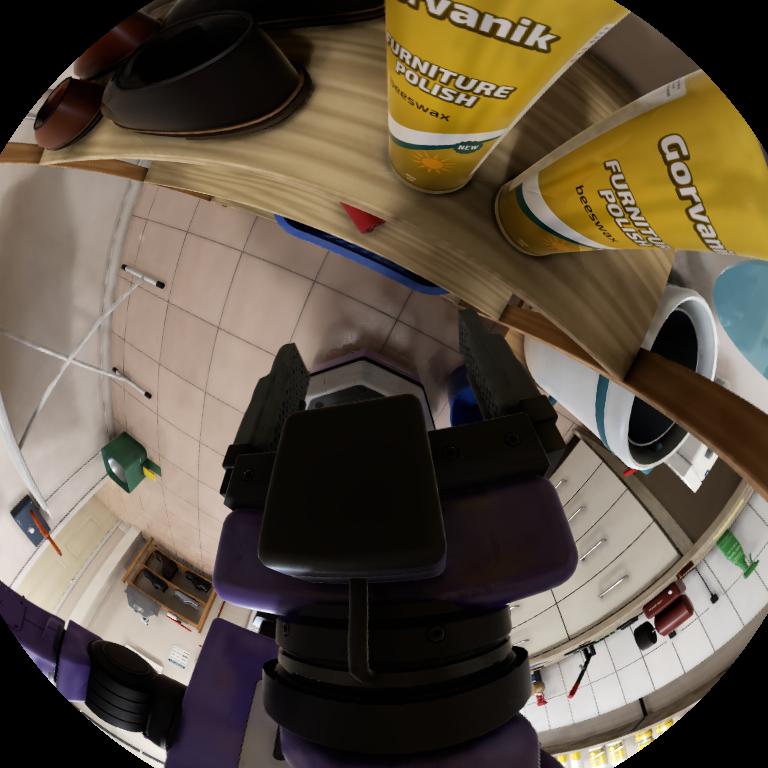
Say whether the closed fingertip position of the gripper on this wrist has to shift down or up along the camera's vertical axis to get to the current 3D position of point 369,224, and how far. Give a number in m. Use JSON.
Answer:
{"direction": "up", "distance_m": 0.240}

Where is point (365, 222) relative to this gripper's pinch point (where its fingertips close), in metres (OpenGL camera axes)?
(-0.027, 0.244, -0.234)

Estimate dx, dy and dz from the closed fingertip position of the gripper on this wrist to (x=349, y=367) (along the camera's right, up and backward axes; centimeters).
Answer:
(-10.2, 2.7, -66.0)

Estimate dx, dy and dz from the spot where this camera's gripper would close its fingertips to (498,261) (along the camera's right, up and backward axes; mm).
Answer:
(78, 57, 4)

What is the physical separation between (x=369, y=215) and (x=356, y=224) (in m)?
0.032

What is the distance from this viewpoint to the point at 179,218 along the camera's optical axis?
30.86 inches

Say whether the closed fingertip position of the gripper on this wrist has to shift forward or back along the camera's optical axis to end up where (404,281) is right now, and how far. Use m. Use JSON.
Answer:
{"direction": "forward", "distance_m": 0.402}

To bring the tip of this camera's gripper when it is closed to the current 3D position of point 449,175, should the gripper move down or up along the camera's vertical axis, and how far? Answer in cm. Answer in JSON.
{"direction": "up", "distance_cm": 8.5}

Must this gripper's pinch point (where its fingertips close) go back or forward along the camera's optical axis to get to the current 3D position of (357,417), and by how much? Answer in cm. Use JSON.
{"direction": "back", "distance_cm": 10.3}

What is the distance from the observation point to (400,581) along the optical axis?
1.79 inches

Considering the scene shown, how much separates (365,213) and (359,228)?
3.1 cm

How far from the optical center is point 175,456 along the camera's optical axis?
1.254m

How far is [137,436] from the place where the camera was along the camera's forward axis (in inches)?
48.32

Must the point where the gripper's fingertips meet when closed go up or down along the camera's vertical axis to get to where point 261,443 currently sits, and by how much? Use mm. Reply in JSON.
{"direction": "down", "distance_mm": 47}

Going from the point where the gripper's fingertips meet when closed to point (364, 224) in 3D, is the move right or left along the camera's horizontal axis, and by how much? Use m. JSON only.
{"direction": "left", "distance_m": 0.029}

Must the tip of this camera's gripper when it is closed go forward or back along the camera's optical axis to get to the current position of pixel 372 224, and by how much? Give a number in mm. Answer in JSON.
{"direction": "forward", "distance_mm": 235}

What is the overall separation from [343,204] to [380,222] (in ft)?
0.240

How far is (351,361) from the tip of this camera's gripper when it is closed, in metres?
0.685

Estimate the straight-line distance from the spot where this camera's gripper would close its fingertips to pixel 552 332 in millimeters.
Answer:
286

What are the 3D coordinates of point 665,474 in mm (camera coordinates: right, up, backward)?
(1518, -488, -819)
